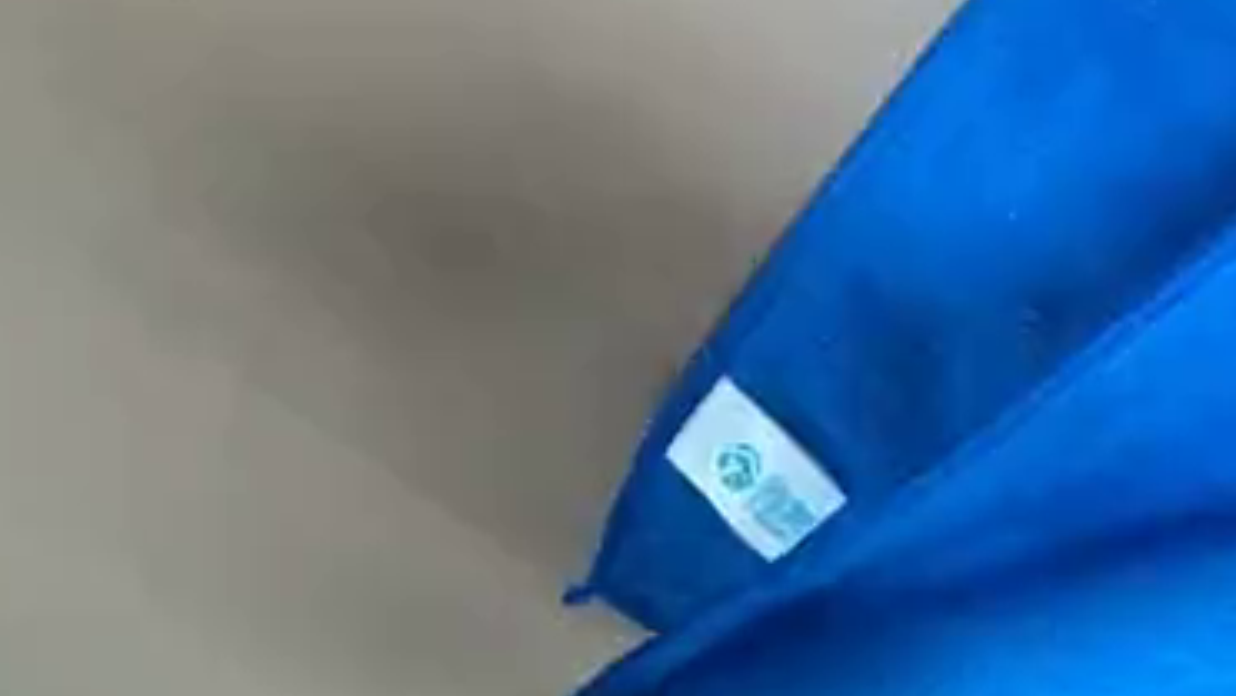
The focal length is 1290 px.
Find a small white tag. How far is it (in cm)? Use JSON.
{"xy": [754, 484], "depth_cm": 26.2}
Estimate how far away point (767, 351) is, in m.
0.255
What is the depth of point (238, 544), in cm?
28.9
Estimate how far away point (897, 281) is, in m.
0.247
